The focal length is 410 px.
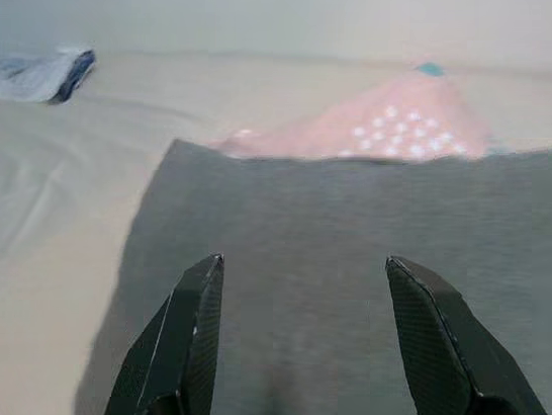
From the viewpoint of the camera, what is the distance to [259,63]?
92.2cm

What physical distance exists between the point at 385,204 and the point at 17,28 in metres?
1.04

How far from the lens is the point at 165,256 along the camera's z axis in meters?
0.30

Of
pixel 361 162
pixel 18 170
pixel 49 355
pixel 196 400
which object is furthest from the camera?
pixel 18 170

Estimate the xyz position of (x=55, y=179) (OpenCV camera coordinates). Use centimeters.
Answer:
(-36.0, -4.5, 66.8)

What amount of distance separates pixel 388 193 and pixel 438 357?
0.600ft

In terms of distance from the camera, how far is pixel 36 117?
82.8 centimetres

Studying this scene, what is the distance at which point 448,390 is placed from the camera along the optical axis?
7.4cm

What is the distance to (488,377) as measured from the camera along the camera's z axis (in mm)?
69

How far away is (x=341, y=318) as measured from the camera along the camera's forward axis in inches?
8.62

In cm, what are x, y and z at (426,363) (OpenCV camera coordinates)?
(3.1, 3.2, 8.4)

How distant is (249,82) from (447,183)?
2.234ft

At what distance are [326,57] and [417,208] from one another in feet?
2.58

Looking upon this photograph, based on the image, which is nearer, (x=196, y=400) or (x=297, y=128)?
(x=196, y=400)

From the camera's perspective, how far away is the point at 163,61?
3.078 ft

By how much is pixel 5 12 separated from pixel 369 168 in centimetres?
100.3

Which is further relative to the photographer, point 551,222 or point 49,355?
point 49,355

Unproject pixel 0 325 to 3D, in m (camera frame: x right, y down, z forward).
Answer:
(-0.321, 0.137, 0.473)

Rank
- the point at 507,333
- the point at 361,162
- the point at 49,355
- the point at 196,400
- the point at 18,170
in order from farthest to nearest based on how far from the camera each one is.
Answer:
the point at 18,170
the point at 49,355
the point at 361,162
the point at 507,333
the point at 196,400

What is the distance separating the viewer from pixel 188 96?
0.82m

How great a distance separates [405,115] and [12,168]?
65.6 centimetres

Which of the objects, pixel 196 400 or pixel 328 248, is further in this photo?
pixel 328 248

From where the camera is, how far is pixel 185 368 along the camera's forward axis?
0.230ft
